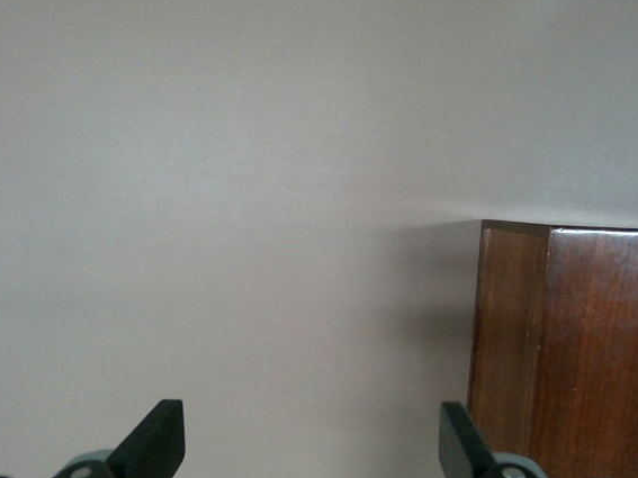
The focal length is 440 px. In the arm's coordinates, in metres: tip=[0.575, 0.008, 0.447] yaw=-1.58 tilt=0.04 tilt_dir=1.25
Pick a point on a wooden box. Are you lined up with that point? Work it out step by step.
Wooden box: pixel (605, 358)
Going straight down, the gripper lands at: (343, 279)
Gap right in the image ≈ 0.248 m
Gap up in the image ≈ -0.051 m
Image right, in the arm's axes = (cos(yaw), sin(yaw)) = (cos(-1.58), sin(-1.58)) = (-0.009, -1.000)
Image up, in the arm's axes = (-sin(yaw), cos(yaw)) = (1.000, -0.009)
Move = gap right × image right + gap up × image up = 0.248 × (-0.009, -1.000) + (-0.051) × (1.000, -0.009) = (-0.053, -0.248) m
Goal = tip + move = (0.575, 0.008) + (-0.053, -0.248) = (0.522, -0.240) m
Length of the move = √((-0.053)² + (-0.248)²) = 0.254 m
Lined up (within 0.02 m)? 0.254 ≥ 0.02, so no
